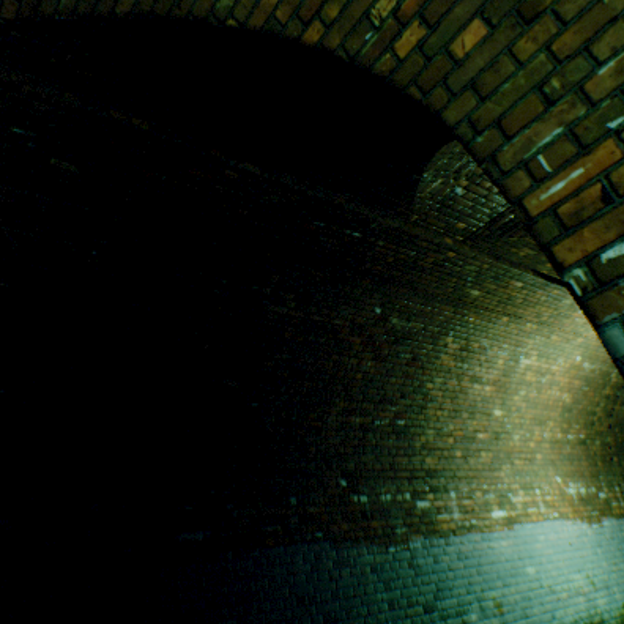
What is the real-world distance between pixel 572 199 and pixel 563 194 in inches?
1.3

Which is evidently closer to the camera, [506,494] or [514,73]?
[514,73]

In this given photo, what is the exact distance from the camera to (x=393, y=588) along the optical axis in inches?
249

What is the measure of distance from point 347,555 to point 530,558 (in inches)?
139

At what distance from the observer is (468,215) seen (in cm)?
527

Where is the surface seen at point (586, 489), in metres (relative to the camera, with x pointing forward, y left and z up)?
(9.97, -4.97, -3.11)

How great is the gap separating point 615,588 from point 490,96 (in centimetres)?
994

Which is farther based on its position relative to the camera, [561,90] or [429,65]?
[429,65]

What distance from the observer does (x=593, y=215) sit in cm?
142

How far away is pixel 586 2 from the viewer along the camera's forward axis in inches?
56.6

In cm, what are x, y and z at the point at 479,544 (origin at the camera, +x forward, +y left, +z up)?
(757, -229, -312)

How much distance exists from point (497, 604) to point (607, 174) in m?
7.32

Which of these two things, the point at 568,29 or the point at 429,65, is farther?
the point at 429,65

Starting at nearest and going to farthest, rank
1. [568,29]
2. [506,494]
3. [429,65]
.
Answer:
[568,29]
[429,65]
[506,494]

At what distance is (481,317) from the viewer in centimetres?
745

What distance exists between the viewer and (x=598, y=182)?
4.65 ft

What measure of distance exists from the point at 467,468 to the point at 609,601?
10.7 ft

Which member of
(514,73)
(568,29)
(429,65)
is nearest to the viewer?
(568,29)

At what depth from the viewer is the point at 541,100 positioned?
5.07ft

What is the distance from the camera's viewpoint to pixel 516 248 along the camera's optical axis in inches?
232

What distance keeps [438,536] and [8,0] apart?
7327 mm

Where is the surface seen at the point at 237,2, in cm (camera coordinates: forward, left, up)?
(222, 36, 148)

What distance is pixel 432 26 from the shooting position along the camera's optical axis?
1.79 metres
